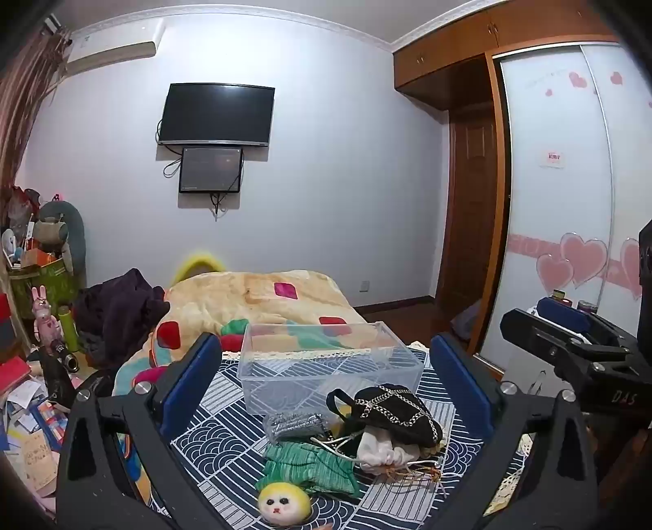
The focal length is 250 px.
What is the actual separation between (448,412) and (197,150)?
1637 millimetres

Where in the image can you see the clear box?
[326,359]

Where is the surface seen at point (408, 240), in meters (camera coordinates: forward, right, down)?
(2.191, 0.740, -0.210)

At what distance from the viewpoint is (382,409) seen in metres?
0.227

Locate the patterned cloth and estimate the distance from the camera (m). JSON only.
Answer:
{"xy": [228, 424], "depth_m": 0.262}

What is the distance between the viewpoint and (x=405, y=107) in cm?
187.2

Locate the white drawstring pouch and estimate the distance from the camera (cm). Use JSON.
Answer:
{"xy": [387, 451], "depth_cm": 20.0}

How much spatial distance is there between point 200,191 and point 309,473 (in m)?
1.515

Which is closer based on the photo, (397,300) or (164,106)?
(164,106)

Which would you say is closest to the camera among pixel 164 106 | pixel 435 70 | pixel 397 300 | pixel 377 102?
pixel 164 106

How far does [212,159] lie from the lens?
4.299 feet

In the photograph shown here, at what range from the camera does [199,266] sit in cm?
149.1

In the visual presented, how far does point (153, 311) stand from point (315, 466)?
2.307ft

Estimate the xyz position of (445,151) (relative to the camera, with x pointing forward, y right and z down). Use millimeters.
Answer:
(2132, 1193, -1122)

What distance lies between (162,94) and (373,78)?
1.654m

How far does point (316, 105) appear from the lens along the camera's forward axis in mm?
1563

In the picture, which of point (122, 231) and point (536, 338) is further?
point (122, 231)

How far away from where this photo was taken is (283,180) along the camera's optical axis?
160.6cm

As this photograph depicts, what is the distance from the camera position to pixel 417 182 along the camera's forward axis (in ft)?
6.867

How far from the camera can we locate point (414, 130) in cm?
196.1
